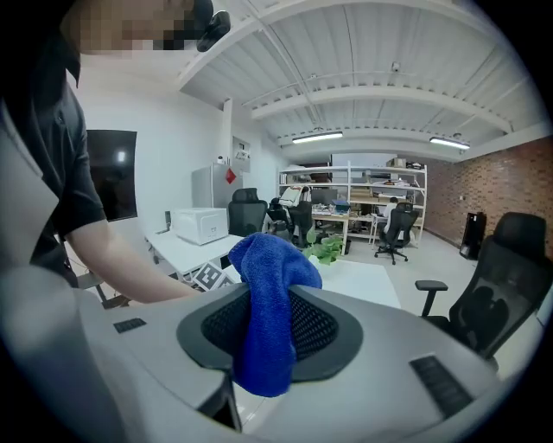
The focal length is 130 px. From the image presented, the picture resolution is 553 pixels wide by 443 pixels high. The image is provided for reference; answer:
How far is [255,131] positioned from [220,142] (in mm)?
835

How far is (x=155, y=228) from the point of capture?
4.091 feet

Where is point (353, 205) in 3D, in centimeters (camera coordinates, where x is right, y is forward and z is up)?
(216.1, 315.3, 35.7)

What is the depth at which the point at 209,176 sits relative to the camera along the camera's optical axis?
1385 millimetres

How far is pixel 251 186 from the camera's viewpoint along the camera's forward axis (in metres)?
2.492

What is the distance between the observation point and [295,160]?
4.533 metres

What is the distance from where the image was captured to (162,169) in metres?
1.266

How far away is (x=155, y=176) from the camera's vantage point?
3.954 ft

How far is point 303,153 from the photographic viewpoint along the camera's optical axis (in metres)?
3.678

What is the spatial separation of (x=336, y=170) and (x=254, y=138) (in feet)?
6.974

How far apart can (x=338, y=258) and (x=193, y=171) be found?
8.925 feet

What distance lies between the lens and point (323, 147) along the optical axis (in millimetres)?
3345

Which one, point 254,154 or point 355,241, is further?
point 355,241

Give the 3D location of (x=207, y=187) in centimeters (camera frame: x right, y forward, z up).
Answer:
(-76.8, 142.4, 37.2)

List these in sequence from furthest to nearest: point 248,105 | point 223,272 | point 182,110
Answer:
point 248,105 > point 182,110 > point 223,272

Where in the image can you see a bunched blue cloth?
[270, 307]

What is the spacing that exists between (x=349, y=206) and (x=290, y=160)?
9.582 ft

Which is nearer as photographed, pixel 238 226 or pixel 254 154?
pixel 238 226
